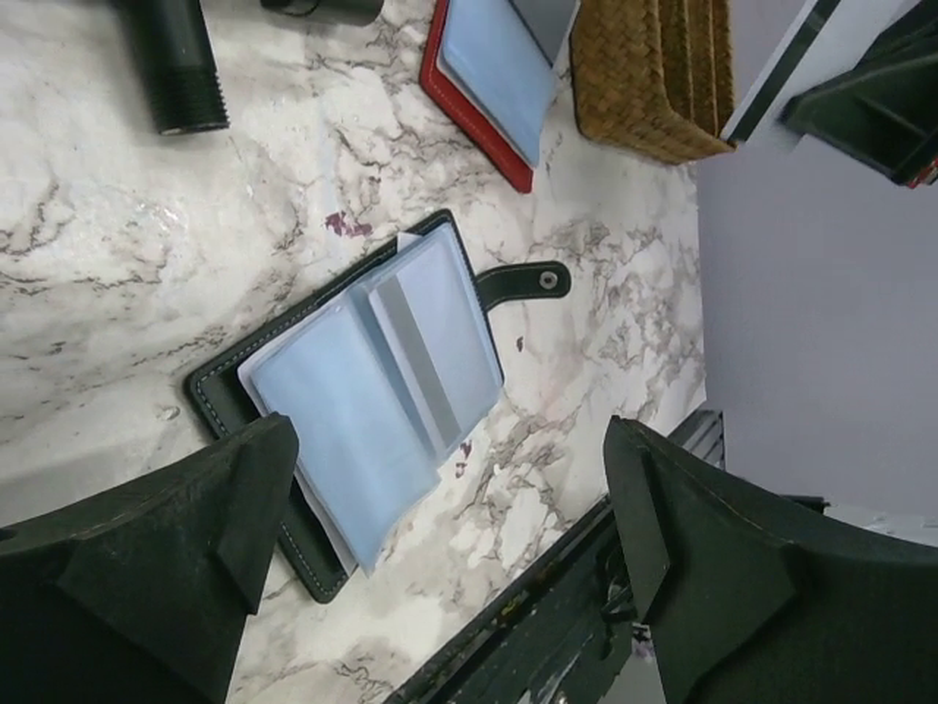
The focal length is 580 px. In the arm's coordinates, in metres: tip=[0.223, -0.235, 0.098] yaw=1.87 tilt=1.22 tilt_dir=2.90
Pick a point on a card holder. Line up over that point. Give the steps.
Card holder: pixel (216, 395)
Where the gripper would land: (248, 422)
Offset right in the picture ~ -0.017 m
Offset up in the picture ~ 0.010 m
Picture right, in the arm's axes = (cos(yaw), sin(yaw)) = (cos(1.87), sin(1.87)) = (-0.295, 0.956)
Picture up, in the arm's axes = (-sin(yaw), cos(yaw)) = (-0.956, -0.295)
Move = offset right * picture right + offset up * picture up = -0.017 * (-0.295, 0.956) + 0.010 * (-0.956, -0.295) = (-0.005, -0.019) m
New position = tip + move = (0.223, -0.235) + (-0.005, -0.019) = (0.218, -0.254) m
Distance to move = sqrt((-0.005)**2 + (-0.019)**2) = 0.01965 m
Lined up to begin with (within 0.02 m)? 0.01965 < 0.02, so yes
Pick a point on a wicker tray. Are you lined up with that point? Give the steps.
Wicker tray: pixel (652, 59)
Where the gripper would land: (248, 422)
Offset right in the picture ~ 0.247 m
Offset up in the picture ~ 0.231 m
Picture right, in the arm's axes = (cos(yaw), sin(yaw)) = (cos(1.87), sin(1.87)) = (-0.295, 0.956)
Picture up, in the arm's axes = (-sin(yaw), cos(yaw)) = (-0.956, -0.295)
Move = offset right * picture right + offset up * picture up = 0.247 * (-0.295, 0.956) + 0.231 * (-0.956, -0.295) = (-0.294, 0.168) m
New position = tip + move = (0.223, -0.235) + (-0.294, 0.168) = (-0.071, -0.067) m
Distance to move = sqrt((-0.294)**2 + 0.168**2) = 0.339 m
Lined up (within 0.02 m)? 0.339 >= 0.02, so no
